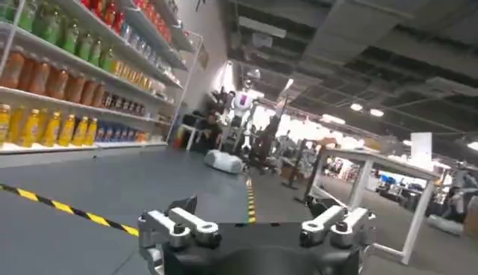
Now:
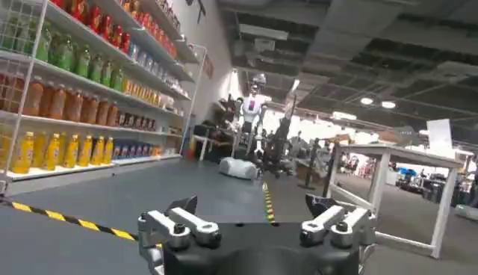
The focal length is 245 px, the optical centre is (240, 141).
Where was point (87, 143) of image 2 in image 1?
[69, 122]
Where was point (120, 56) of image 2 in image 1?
[111, 35]
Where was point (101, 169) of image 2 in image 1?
[83, 150]
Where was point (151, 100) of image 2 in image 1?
[141, 84]
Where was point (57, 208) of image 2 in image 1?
[30, 188]
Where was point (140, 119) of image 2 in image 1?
[127, 103]
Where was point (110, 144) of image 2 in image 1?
[93, 126]
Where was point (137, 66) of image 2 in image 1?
[128, 47]
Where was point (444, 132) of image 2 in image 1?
[426, 145]
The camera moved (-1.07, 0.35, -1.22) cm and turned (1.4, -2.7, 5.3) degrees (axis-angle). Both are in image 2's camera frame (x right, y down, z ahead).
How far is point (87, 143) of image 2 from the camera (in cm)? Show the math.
Match in image 1: (69, 122)
Lens distortion: small
With the camera's turn undone = (69, 122) rotated by (-1.4, 2.7, -5.3) degrees = (85, 143)
Shift in x = 85 - 87 = -2 px, too small to triangulate
Depth by eye ≈ 176.9 cm
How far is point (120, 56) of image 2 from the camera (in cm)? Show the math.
Match in image 1: (111, 35)
Lens distortion: small
With the camera's turn undone = (111, 35) rotated by (-1.4, 2.7, -5.3) degrees = (118, 56)
Shift in x = 118 - 120 = -2 px, too small to triangulate
Depth by eye ≈ 180.6 cm
